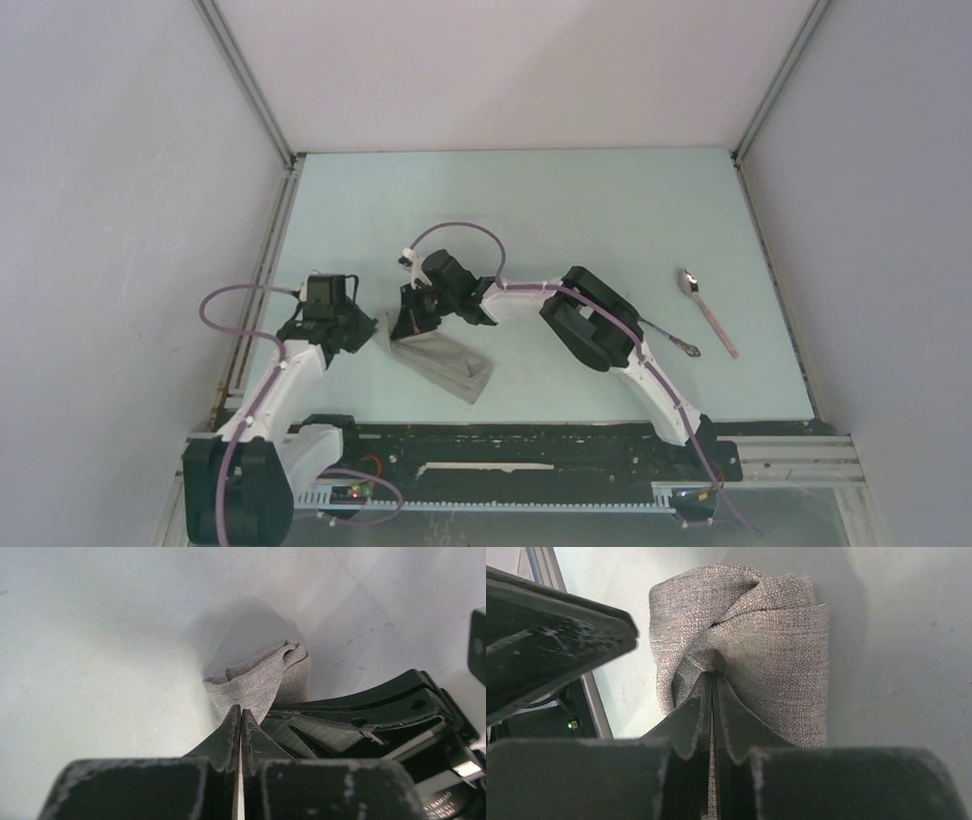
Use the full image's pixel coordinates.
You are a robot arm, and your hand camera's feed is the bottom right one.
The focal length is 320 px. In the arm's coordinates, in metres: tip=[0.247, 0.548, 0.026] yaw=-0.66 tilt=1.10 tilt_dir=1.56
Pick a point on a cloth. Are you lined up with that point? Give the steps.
Cloth: pixel (771, 634)
Where the gripper would land if lowered vertically: (712, 678)
Error right in the image ≈ 0.044 m
Error up in the image ≈ 0.024 m
Image right, in the arm's axes = (cos(yaw), sin(yaw)) = (cos(-0.66), sin(-0.66)) = (0.790, -0.613)
Image up, in the arm's axes = (-sin(yaw), cos(yaw)) = (0.613, 0.790)
Move = error right × image right + error up × image up = 0.044 × (0.790, -0.613) + 0.024 × (0.613, 0.790) = (0.049, -0.008) m
New position = tip + move = (0.247, 0.548) + (0.049, -0.008) = (0.296, 0.540) m
Length of the move = √(0.049² + (-0.008)²) = 0.050 m
Lined up (within 0.02 m)? 0.050 ≥ 0.02, so no
